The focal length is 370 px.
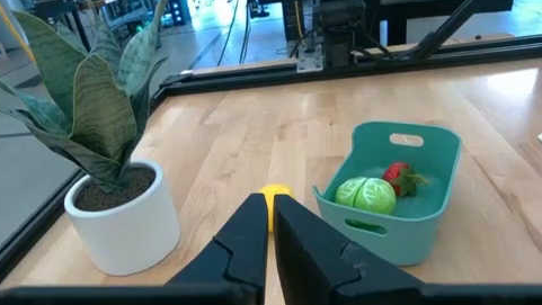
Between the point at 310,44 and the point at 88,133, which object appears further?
the point at 310,44

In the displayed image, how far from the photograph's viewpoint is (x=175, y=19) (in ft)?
16.923

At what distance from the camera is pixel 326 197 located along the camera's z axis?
1.149 ft

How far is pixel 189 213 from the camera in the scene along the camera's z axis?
0.409 metres

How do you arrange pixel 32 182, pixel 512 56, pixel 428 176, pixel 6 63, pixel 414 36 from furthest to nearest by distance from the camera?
1. pixel 6 63
2. pixel 32 182
3. pixel 414 36
4. pixel 512 56
5. pixel 428 176

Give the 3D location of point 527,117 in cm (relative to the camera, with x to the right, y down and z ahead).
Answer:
(32.8, -4.5, 49.5)

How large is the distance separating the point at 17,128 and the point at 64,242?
11.462ft

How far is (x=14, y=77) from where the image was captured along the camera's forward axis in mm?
4566

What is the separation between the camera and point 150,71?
0.295 meters

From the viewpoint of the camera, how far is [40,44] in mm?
235

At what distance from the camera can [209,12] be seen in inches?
196.69

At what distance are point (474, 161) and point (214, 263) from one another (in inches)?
17.05

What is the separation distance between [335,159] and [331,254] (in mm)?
406

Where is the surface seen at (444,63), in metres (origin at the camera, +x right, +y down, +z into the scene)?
(0.312, -0.161, 0.686)

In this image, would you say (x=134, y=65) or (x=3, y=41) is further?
(x=3, y=41)

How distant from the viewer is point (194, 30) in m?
5.071

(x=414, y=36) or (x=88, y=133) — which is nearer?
(x=88, y=133)

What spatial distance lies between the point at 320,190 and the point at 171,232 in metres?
0.169

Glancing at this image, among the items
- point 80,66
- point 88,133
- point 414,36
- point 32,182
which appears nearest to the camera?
point 80,66

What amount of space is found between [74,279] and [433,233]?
325 millimetres

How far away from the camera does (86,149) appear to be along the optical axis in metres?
0.286

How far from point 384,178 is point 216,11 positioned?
5086 millimetres

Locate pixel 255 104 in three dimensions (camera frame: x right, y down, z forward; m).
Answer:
(-0.030, -0.088, 0.665)
